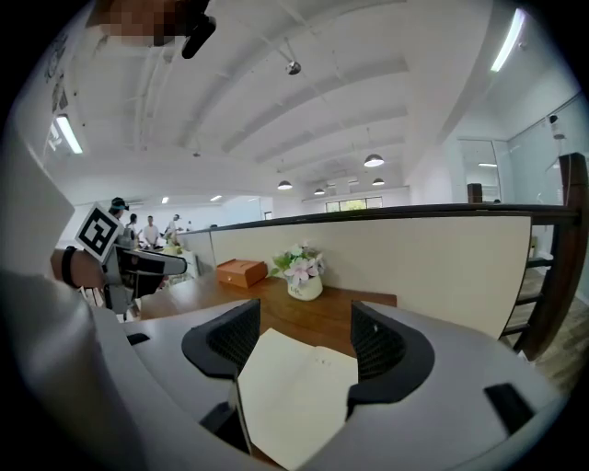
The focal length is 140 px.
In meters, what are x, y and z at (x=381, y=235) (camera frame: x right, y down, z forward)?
(0.246, 0.008, 0.398)

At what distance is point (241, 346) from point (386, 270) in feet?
1.498

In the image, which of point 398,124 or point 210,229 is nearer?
point 210,229

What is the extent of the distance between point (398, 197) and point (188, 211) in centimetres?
735.7

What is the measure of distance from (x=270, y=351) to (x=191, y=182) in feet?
15.347

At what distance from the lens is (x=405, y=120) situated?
7.951ft

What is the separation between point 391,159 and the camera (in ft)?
13.539

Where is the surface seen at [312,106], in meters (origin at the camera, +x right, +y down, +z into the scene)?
(0.226, -2.863, 2.486)

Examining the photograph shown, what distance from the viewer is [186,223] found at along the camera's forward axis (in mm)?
3829

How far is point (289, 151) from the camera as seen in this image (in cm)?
418.5

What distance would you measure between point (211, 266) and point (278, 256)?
102.8cm

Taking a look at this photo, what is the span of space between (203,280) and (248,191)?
4596 mm

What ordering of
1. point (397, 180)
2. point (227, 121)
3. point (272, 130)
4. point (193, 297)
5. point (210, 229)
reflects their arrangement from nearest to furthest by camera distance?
point (193, 297) < point (210, 229) < point (227, 121) < point (272, 130) < point (397, 180)

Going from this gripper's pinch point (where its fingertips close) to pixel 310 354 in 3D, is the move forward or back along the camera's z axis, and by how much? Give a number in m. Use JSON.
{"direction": "forward", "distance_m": 0.116}

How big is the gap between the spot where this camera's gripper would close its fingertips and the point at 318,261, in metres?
0.333

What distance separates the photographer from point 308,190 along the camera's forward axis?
19.620 ft

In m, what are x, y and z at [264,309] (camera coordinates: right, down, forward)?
(-0.123, 0.251, 0.409)

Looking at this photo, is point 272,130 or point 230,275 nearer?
point 230,275

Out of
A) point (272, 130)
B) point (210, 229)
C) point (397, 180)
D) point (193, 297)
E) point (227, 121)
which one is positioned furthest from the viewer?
point (397, 180)

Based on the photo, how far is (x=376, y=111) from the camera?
243.1 cm

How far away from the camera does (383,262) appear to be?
1.317 ft

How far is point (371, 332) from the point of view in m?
0.062

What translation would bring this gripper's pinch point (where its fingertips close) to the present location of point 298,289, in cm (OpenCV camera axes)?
(-0.6, 13.8, 33.8)

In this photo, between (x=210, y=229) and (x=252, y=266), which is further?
(x=210, y=229)

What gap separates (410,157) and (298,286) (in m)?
4.758

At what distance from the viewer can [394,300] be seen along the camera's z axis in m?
0.358

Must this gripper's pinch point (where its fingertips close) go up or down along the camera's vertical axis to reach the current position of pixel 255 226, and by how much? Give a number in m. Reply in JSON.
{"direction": "up", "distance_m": 0.084}
